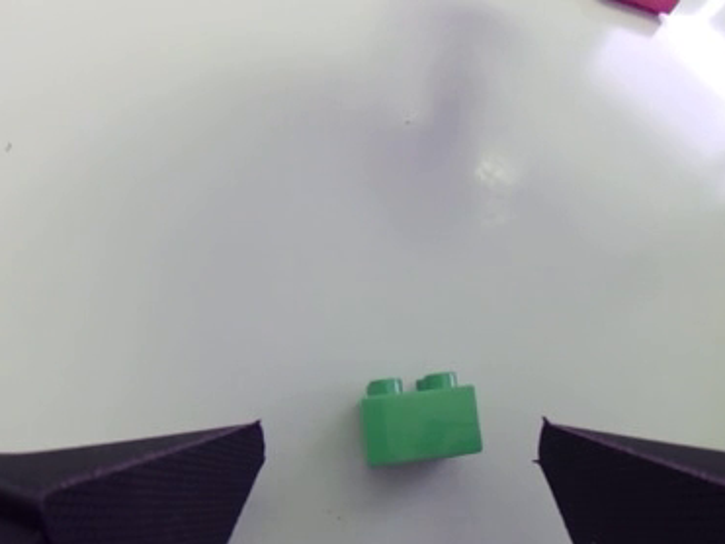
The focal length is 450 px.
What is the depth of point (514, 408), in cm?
15.2
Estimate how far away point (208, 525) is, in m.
0.08
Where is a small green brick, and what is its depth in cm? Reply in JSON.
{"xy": [421, 423], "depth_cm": 11.6}
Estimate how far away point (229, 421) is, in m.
0.14
